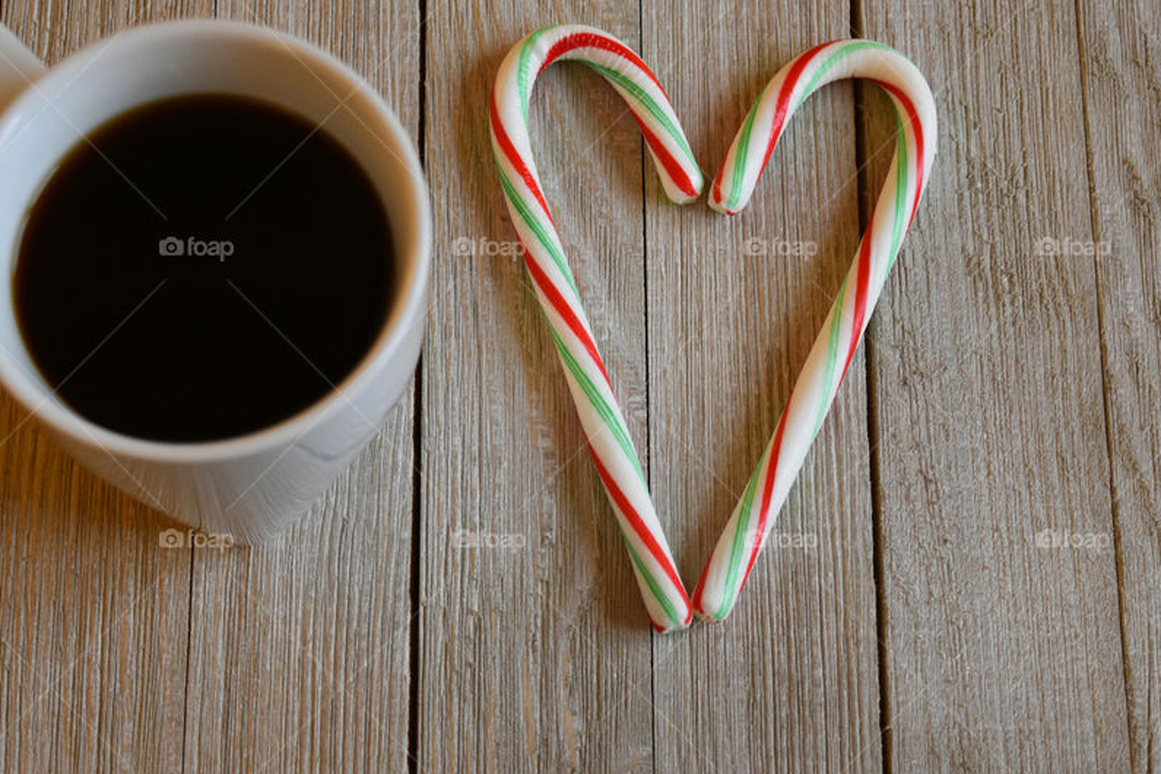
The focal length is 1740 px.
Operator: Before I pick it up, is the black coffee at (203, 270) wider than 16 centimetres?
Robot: No
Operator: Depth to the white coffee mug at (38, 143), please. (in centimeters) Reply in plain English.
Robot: Relative to the camera, the white coffee mug at (38, 143) sits at a depth of 32.9 centimetres.
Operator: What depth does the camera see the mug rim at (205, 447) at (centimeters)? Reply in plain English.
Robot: The range from the camera to the mug rim at (205, 447) is 31.0 centimetres.
